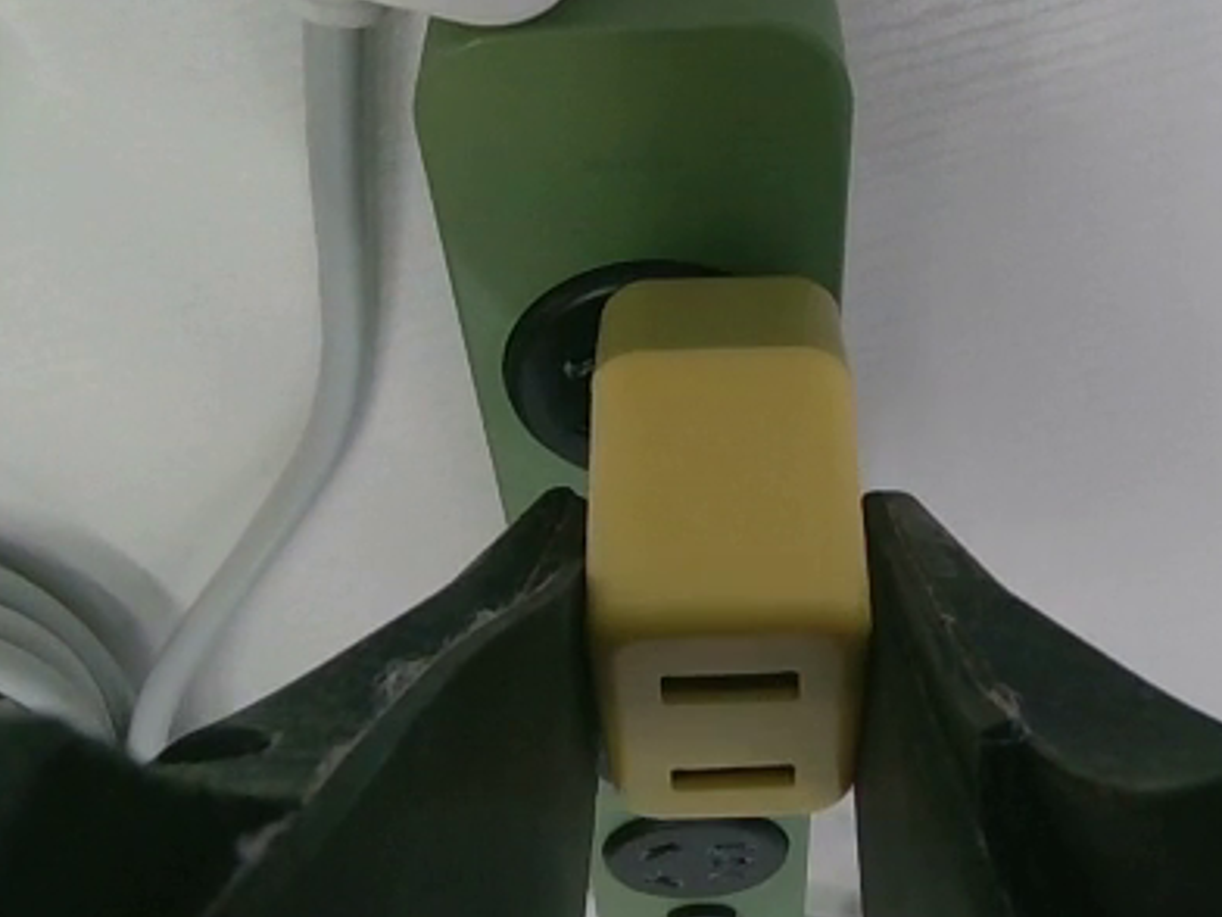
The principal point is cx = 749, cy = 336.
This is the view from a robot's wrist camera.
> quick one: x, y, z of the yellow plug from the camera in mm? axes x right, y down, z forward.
(-2, 20, 108)
